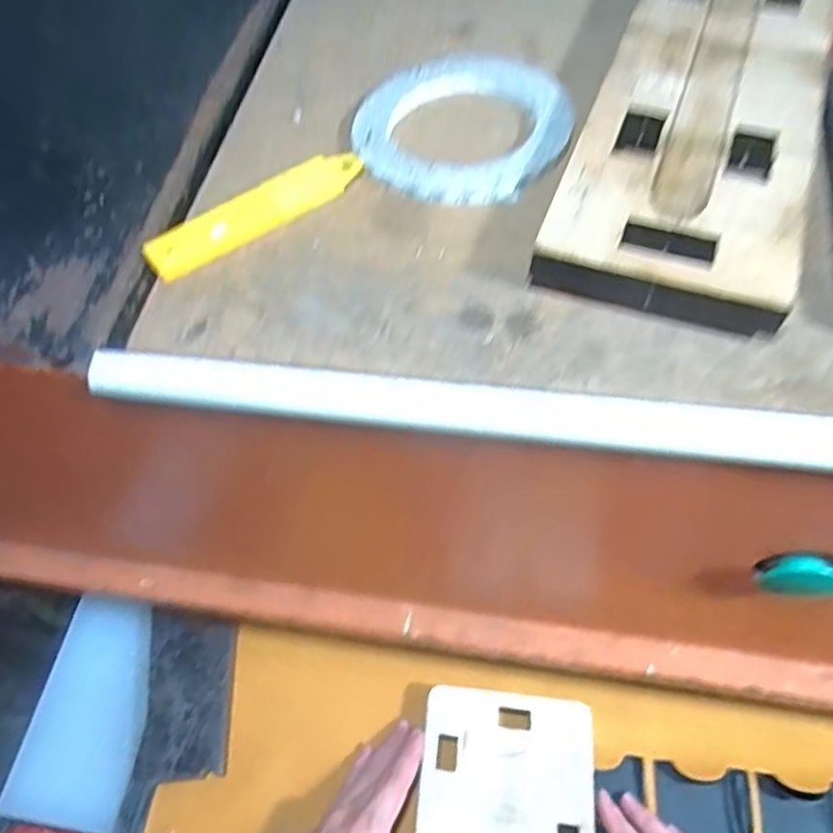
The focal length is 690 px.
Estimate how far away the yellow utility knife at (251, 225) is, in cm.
36.9
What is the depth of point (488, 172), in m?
0.393
